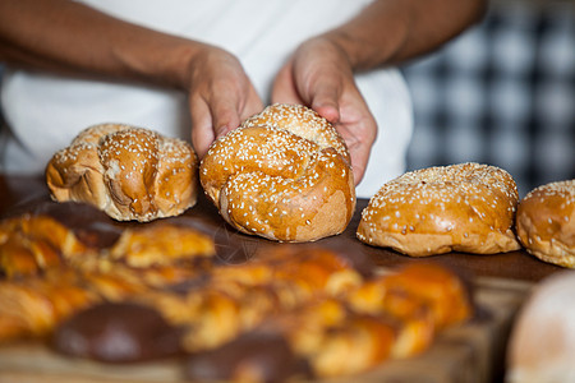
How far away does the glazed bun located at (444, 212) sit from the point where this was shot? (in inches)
36.9 inches
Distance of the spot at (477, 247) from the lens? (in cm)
93.4 centimeters
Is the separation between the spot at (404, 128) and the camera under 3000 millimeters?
Yes
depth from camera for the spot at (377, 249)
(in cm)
96.5 centimeters
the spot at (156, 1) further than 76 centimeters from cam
Yes
